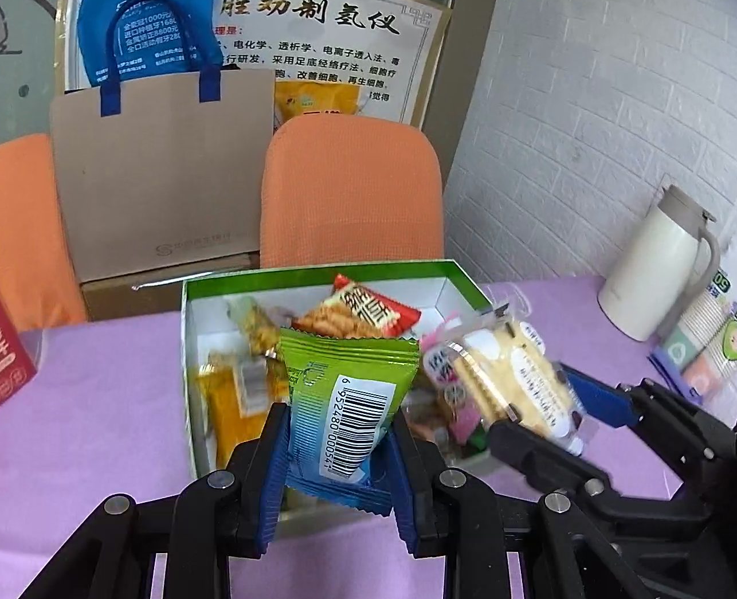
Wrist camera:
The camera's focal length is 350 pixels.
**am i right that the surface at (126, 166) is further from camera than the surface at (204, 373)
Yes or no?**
yes

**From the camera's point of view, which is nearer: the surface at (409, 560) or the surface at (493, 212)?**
the surface at (409, 560)

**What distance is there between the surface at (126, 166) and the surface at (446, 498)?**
66 centimeters

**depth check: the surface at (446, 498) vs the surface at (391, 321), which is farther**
the surface at (391, 321)

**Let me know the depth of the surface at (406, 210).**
66 centimeters

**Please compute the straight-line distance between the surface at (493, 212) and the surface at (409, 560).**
88 centimeters

